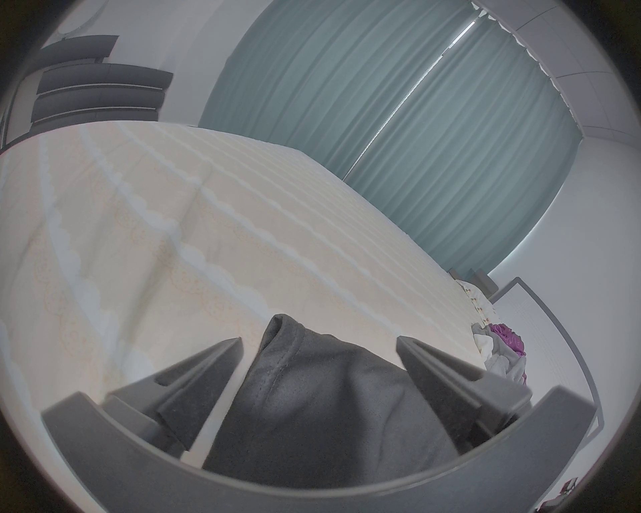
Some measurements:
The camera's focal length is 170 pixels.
far object the spot at (x=231, y=320) vs the spot at (x=202, y=116) ... the spot at (x=202, y=116)
sensor-to-spot at (x=470, y=232) distance ... 4 ft
depth at the spot at (x=345, y=154) ... 4 ft
the spot at (x=359, y=167) z distance from camera ... 4 ft
the spot at (x=442, y=140) depth estimate ... 3 ft
distance from the spot at (x=470, y=232) to the spot at (x=442, y=140) ... 3 ft
